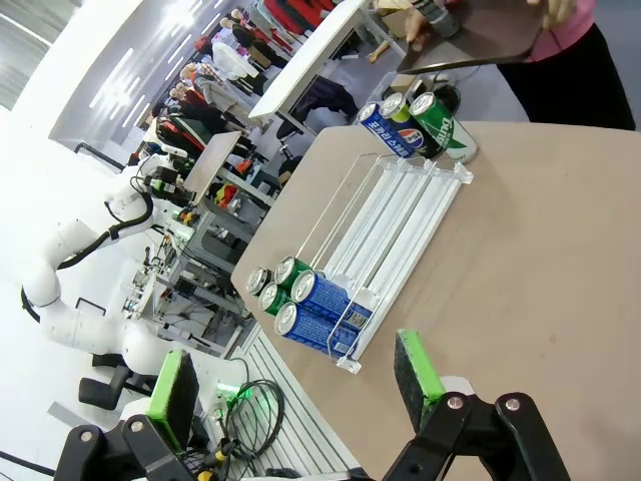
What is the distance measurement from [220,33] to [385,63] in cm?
259.6

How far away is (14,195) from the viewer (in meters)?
2.849

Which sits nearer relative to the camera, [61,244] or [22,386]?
[61,244]

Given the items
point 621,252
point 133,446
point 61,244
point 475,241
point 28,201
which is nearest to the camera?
point 133,446

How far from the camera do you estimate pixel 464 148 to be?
571mm

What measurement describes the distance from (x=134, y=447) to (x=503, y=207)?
534mm

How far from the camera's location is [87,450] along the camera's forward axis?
0.237 ft

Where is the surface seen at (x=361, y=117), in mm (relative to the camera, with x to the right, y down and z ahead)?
(80, -263, 696)

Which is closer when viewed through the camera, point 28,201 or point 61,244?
point 61,244

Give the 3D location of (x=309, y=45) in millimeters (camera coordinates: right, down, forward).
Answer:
(-78, -1392, 2231)

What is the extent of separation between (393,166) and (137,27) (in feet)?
15.609

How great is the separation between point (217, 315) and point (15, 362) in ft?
6.932

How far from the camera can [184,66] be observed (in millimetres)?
4361

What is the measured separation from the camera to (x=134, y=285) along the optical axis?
268.1 centimetres

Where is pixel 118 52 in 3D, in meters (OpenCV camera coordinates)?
(-2.630, -2.547, 3.722)

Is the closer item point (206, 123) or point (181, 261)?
point (181, 261)

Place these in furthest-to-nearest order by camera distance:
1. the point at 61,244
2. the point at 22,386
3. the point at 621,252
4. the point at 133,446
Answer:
the point at 22,386 → the point at 61,244 → the point at 621,252 → the point at 133,446

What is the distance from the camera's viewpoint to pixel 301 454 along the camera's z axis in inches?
29.44

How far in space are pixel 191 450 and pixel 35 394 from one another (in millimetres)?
2569

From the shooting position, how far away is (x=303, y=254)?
0.870 metres

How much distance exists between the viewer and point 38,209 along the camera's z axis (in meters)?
3.048

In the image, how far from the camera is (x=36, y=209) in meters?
3.033

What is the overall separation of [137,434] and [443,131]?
58.2 cm
